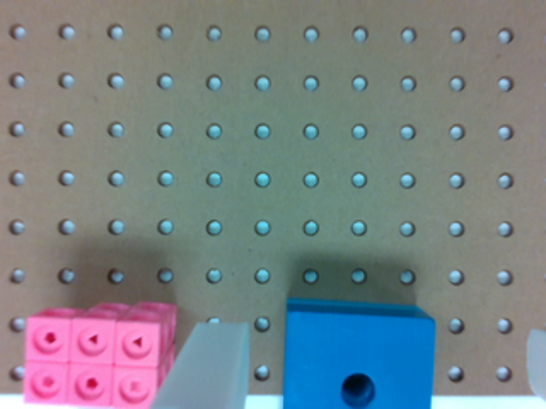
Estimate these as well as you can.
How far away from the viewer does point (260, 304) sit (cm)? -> 26.7 cm
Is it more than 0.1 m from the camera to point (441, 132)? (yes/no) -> yes
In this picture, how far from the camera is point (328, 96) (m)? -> 0.268 m
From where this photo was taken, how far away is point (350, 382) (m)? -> 0.257 m
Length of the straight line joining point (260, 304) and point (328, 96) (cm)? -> 11.2 cm
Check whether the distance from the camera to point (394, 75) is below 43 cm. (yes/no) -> yes
